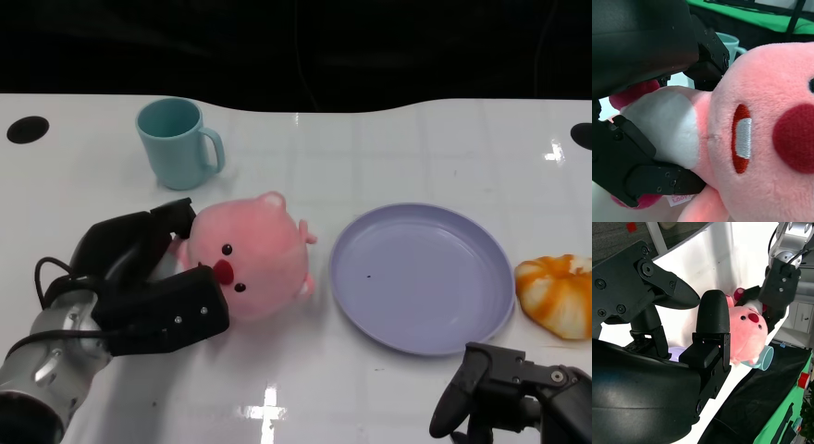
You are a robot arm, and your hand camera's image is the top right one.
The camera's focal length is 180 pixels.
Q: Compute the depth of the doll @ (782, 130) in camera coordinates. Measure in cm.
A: approximately 6.4 cm
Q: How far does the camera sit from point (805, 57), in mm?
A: approximately 69 mm
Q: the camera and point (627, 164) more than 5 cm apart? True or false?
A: true
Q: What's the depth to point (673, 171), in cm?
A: approximately 9.4 cm
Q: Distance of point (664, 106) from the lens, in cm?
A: approximately 9.3 cm
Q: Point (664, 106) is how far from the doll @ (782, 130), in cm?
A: approximately 5.7 cm
